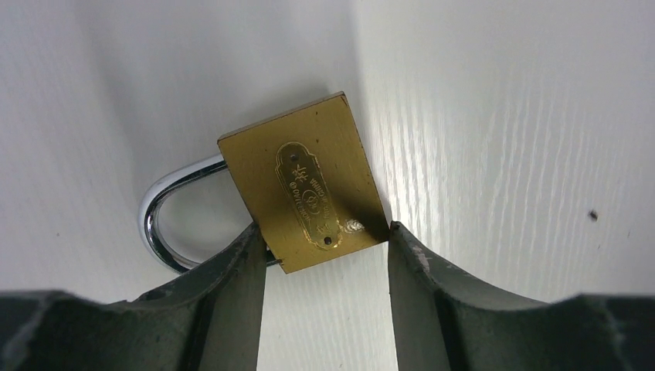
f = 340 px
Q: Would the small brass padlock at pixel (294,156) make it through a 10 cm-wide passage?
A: Yes.
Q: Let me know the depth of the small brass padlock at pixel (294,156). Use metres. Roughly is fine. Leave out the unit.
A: 0.13
